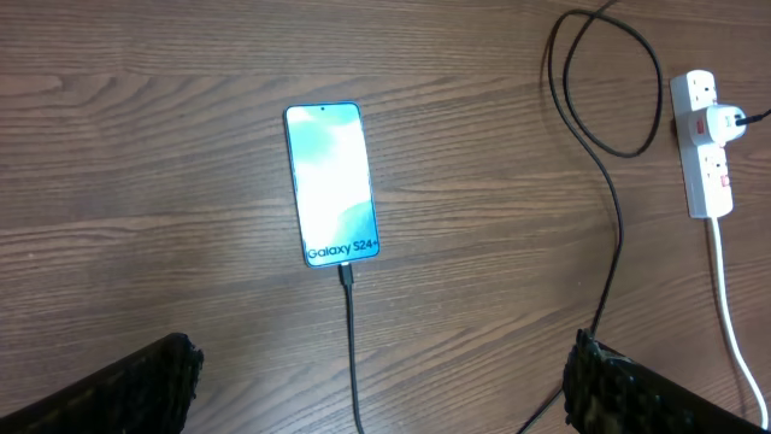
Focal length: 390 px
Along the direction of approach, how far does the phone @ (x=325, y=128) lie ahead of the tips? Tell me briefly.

31.3 cm from the fingertips.

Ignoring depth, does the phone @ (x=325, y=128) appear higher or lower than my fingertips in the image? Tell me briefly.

The phone @ (x=325, y=128) is higher in the image.

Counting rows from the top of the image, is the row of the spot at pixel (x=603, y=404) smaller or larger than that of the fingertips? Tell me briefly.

The row number is larger for the spot at pixel (x=603, y=404).

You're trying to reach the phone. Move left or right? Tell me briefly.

From what I can see, left.

